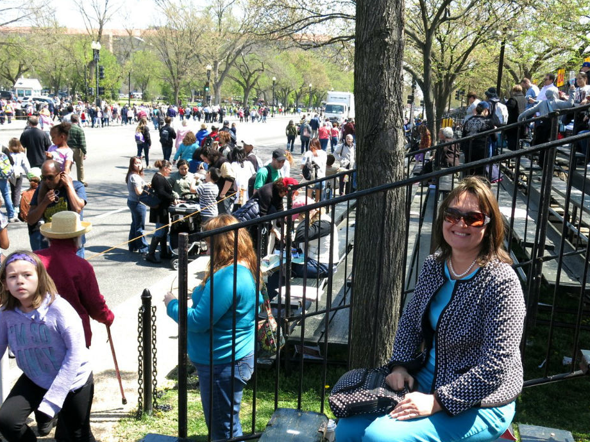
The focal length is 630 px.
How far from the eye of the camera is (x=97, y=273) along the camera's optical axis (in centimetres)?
977

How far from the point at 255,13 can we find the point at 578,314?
67.9 ft

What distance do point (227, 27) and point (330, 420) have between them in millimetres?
63653

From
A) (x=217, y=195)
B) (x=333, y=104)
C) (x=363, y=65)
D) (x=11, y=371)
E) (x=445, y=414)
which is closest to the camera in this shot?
(x=445, y=414)

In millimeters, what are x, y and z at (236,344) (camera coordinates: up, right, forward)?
(-777, -368, 3913)

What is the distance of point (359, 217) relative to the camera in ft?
13.7

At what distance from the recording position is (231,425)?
12.7 ft

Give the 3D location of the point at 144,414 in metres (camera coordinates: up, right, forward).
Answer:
(-1.63, -1.27, 5.23)

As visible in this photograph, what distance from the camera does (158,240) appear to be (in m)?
10.7

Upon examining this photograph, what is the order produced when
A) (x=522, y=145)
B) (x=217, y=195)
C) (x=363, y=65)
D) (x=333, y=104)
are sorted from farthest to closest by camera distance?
(x=333, y=104) > (x=522, y=145) > (x=217, y=195) > (x=363, y=65)

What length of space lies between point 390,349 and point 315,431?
0.98 m

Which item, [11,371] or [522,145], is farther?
[522,145]

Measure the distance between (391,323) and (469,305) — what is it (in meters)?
1.56

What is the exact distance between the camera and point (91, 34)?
65693 millimetres

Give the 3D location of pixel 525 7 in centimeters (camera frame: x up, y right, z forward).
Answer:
(629, 680, 1869)

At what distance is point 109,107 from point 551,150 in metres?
52.5

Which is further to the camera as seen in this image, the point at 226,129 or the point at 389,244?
the point at 226,129

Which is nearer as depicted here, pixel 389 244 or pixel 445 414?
pixel 445 414

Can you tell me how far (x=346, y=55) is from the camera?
81.4 feet

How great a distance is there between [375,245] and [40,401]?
7.49 feet

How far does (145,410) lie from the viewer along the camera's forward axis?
5.22 m

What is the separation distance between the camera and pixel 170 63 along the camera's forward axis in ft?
224

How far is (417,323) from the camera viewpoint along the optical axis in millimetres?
2903
